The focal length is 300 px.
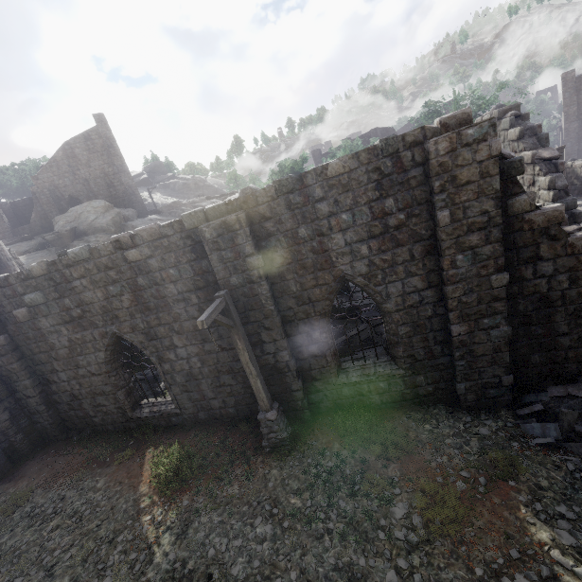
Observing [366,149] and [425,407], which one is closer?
[366,149]

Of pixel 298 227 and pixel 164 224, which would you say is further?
pixel 164 224

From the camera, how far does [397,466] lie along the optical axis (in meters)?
7.26

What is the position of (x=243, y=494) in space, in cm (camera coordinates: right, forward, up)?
(-118, 746, -506)

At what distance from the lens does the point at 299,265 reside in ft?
26.3

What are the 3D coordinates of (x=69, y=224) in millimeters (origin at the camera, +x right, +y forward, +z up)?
(-24997, 34078, 7483)

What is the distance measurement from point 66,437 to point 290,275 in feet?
36.4

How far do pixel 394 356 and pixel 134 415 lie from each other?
918cm

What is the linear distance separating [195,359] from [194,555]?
15.7ft

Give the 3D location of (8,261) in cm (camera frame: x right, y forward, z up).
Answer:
(-1686, 1800, 176)

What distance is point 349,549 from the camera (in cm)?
585

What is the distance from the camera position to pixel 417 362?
847 cm

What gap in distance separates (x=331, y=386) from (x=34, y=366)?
34.8 ft

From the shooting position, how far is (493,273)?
706 centimetres

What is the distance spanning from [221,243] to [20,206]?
46.6 metres

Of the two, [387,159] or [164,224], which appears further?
[164,224]

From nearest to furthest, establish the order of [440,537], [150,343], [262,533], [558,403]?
[440,537]
[262,533]
[558,403]
[150,343]

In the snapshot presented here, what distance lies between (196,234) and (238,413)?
236 inches

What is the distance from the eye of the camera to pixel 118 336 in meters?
9.90

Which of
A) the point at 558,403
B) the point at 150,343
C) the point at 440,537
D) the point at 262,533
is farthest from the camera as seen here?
the point at 150,343

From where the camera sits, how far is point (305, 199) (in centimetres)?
734

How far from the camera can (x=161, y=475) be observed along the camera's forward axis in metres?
8.23

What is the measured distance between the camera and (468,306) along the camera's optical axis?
24.3 ft
